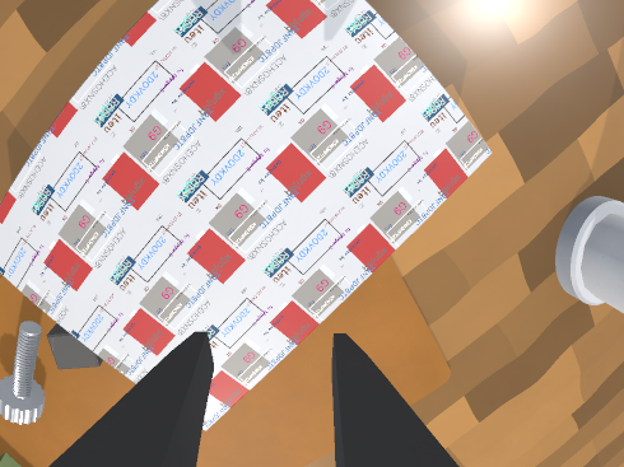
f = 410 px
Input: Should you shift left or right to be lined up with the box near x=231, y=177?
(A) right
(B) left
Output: B
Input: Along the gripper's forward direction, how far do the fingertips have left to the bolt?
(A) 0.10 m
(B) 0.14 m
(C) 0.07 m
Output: C
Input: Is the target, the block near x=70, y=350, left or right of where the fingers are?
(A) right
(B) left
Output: B
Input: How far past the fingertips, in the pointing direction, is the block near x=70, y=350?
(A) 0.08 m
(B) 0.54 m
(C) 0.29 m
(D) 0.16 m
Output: A
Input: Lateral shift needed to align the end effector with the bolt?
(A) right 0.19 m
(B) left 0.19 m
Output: B
